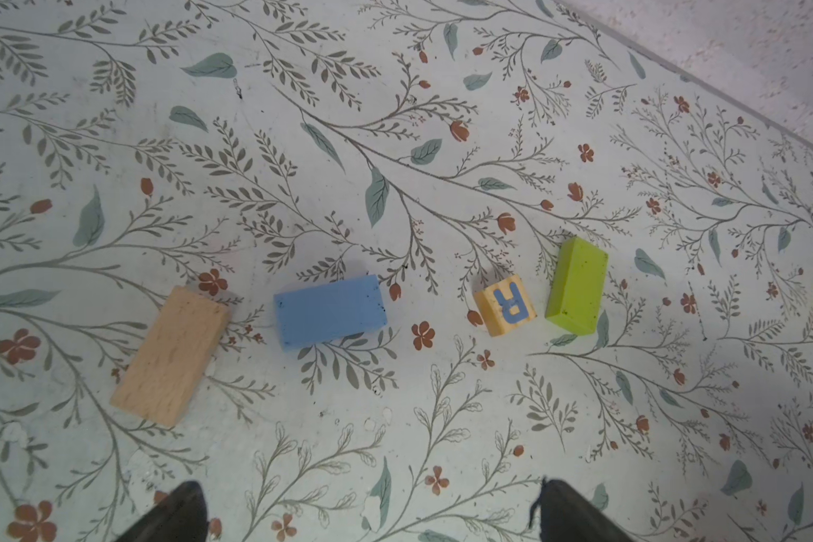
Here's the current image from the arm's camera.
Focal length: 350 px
Assess: is the lime-green wood block at pixel (576, 290) narrow enough for a finger spread of 7 centimeters? Write 1 for yes and 0 for no.

1

From what you can see, is the lettered natural-wood cube at pixel (506, 309) too wide to fit between fingers opened to 8 centimeters? Write 1 for yes and 0 for no.

0

On the image's horizontal axis, does the tan wood block at pixel (166, 371) fall left or right of the blue block at pixel (327, 312)?

Left.

To put the lime-green wood block at pixel (576, 290) where the tan wood block at pixel (166, 371) is, should it go right or left in the photo?

Left.

i want the lettered natural-wood cube at pixel (506, 309) where the blue block at pixel (327, 312) is. how far left/right, up/down and forward/back in camera terms?

11.1 centimeters left / 0.0 centimeters down / 3.0 centimeters back.

